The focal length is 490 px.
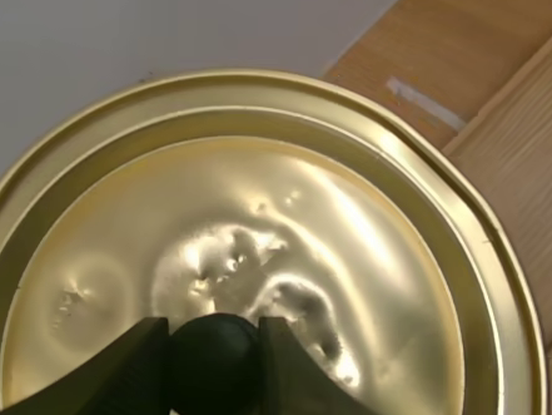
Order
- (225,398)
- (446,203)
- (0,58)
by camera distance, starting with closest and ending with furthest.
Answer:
(225,398)
(446,203)
(0,58)

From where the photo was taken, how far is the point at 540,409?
12.2 centimetres

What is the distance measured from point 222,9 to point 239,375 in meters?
0.297

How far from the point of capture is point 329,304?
0.445 feet

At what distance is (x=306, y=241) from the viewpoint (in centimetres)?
14.0

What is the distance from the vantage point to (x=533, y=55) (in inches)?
15.88

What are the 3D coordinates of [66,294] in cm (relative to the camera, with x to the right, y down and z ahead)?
(-6.1, 2.5, 14.1)

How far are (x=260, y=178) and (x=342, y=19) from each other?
1.228 feet

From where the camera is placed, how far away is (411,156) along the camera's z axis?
136 millimetres

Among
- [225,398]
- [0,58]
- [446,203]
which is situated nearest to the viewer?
[225,398]

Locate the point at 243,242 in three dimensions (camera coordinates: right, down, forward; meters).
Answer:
(-0.009, 0.010, 0.140)

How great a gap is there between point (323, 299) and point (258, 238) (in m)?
0.025

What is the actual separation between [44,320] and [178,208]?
5.1 centimetres

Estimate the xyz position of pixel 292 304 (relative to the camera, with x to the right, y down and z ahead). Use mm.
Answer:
(4, 27, 136)

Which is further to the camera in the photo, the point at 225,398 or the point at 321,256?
the point at 321,256

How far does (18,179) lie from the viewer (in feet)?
0.461

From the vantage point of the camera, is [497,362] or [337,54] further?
[337,54]

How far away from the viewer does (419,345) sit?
0.133 metres

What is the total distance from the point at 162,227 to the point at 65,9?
0.184m

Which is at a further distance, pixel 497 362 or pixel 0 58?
pixel 0 58

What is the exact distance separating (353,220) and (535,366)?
0.059 meters

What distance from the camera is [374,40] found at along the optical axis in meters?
0.455

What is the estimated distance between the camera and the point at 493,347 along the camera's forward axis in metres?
0.126
